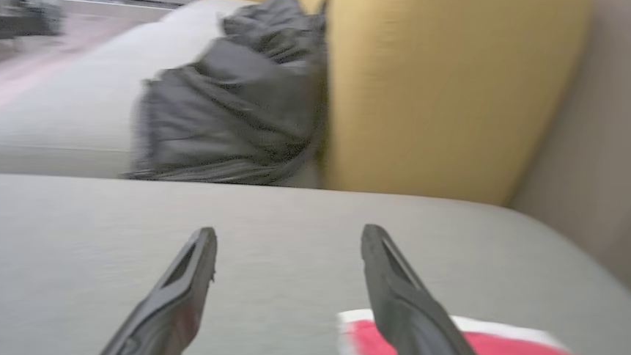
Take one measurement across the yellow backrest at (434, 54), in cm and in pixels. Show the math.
Actual span: about 34.6 cm
Endpoints: (329, 45), (574, 68)
Span in pixels = sqrt((574 - 329)^2 + (68 - 45)^2) = 246 px
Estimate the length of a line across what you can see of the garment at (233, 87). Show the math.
Actual span: about 28.1 cm
Endpoints: (147, 84), (325, 92)
Span in pixels = sqrt((325 - 147)^2 + (92 - 84)^2) = 178 px
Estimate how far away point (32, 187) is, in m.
0.364
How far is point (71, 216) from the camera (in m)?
0.327
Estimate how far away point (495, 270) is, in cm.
33.7
